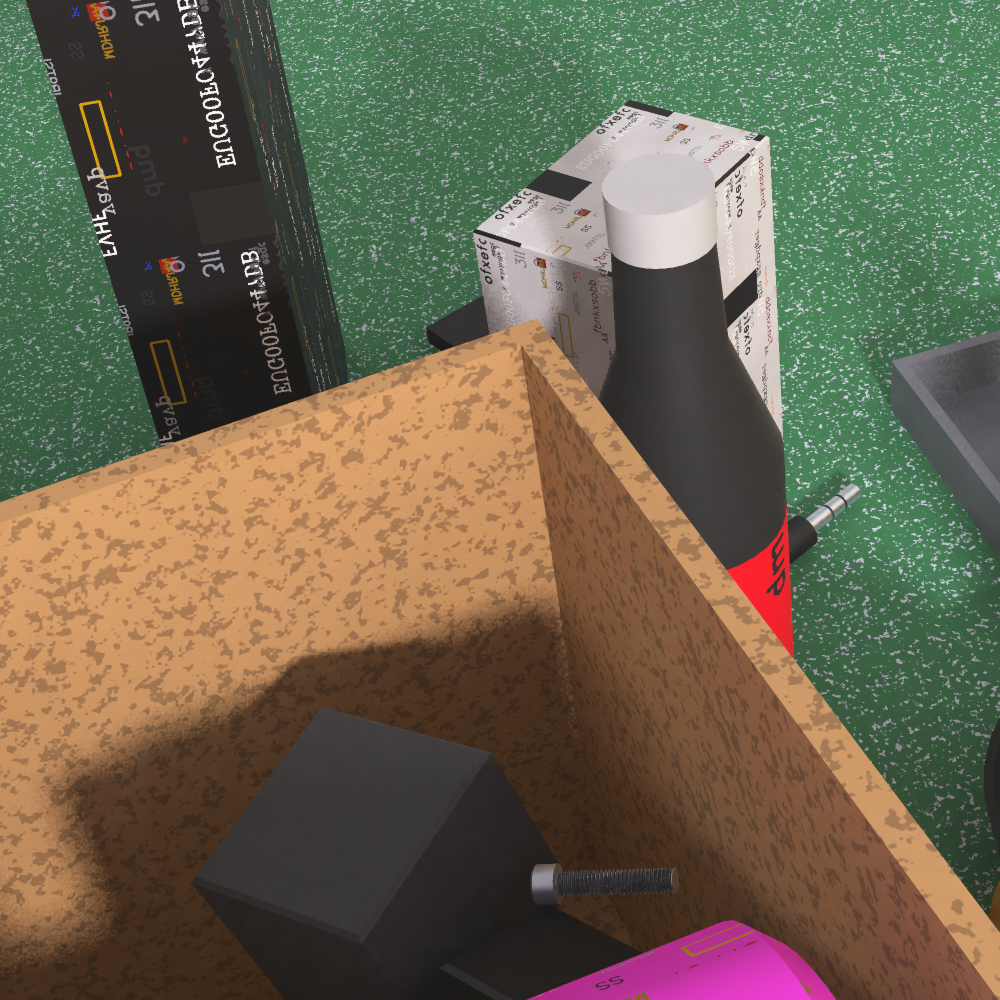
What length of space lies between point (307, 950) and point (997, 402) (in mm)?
440

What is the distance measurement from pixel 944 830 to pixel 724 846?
7.44 inches

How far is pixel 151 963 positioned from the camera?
0.600m

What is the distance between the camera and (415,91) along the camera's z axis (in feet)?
3.493

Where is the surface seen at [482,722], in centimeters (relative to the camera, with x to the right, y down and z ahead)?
(-0.5, 6.4, 59.4)

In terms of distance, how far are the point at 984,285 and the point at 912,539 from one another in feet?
0.538

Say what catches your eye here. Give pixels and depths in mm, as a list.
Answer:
- cube (373, 862): 465 mm

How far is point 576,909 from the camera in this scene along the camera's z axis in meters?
0.652

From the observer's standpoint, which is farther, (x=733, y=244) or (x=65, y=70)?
(x=733, y=244)

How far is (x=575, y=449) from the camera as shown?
50.2 cm

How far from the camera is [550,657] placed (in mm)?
589

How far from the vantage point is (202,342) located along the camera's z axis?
664 mm

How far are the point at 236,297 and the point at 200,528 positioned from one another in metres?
0.158

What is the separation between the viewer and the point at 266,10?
76.7cm

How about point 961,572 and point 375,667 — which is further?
point 961,572

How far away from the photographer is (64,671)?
1.719 feet

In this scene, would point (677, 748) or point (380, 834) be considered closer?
point (380, 834)

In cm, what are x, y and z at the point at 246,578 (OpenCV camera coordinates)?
(-6.5, 2.0, 52.9)
